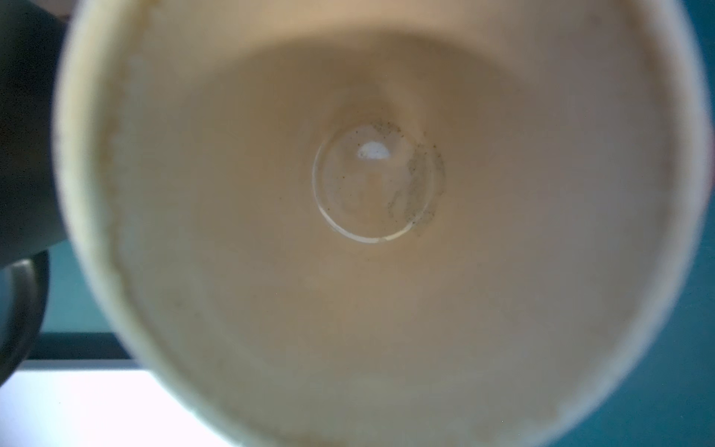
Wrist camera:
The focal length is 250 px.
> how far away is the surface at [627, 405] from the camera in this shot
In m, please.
0.175
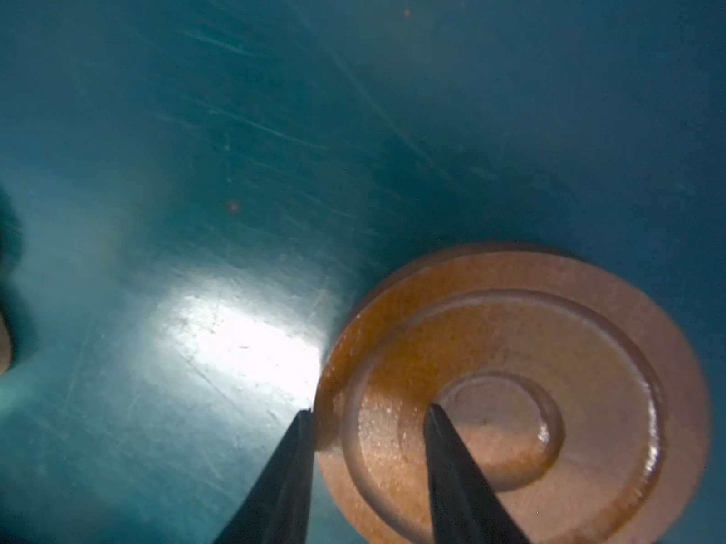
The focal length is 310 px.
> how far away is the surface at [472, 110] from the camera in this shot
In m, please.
0.077
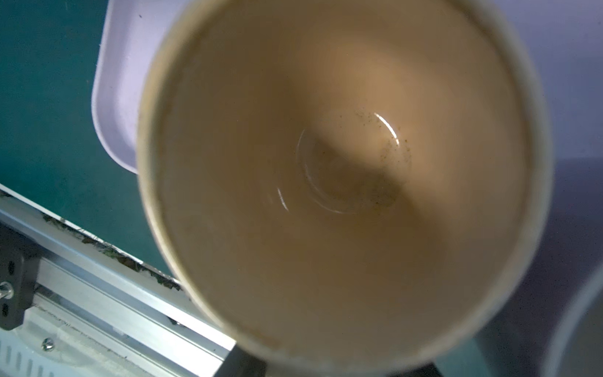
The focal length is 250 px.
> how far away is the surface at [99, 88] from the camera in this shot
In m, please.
0.162
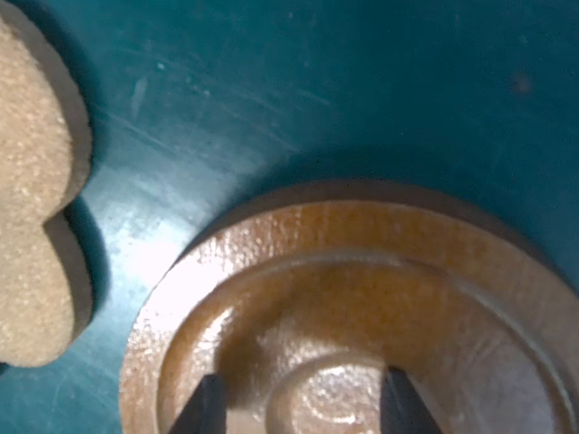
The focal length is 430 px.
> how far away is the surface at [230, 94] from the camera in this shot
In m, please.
0.084
